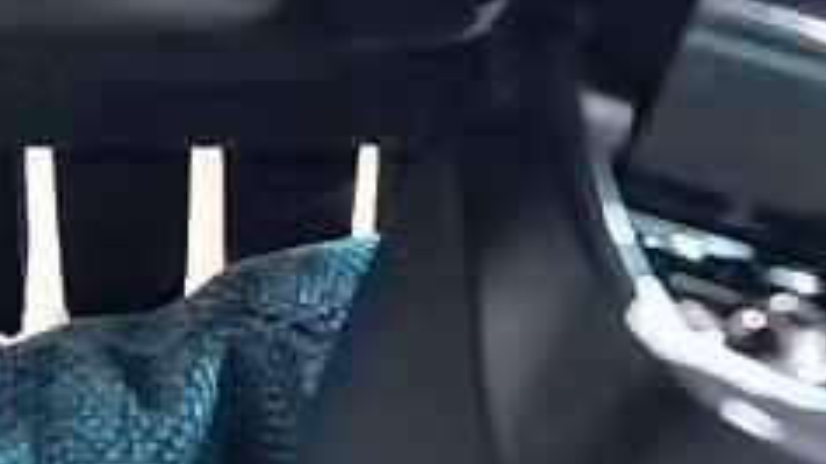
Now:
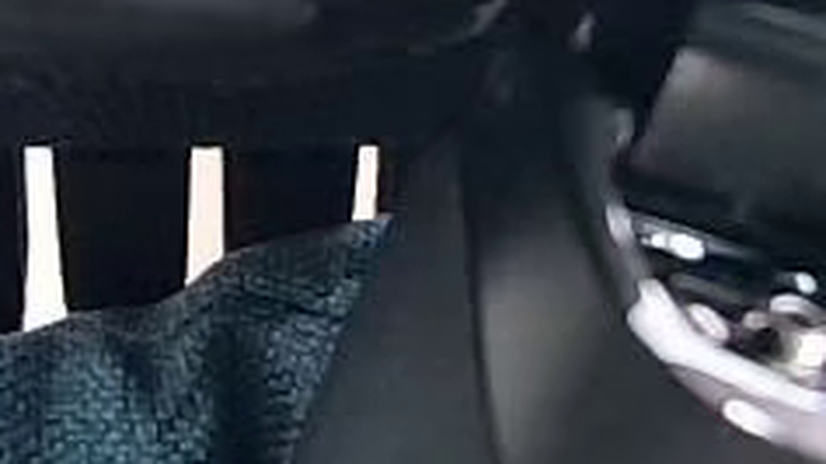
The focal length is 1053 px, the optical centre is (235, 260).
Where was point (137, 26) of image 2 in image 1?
on the gripper
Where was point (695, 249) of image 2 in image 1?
moved
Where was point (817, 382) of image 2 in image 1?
on the gripper
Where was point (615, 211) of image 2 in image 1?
on the gripper
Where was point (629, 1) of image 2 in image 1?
on the gripper
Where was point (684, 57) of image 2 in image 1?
on the gripper
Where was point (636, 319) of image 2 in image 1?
on the gripper
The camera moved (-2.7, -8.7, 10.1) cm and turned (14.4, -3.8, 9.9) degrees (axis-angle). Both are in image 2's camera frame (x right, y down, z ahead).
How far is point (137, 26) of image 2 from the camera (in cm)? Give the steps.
Match in image 1: it moves with the camera, so can't triangulate
Estimated depth ≈ 6.3 cm
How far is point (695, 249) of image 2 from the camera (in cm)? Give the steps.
Match in image 1: it moved, so can't triangulate
Estimated depth ≈ 6.7 cm
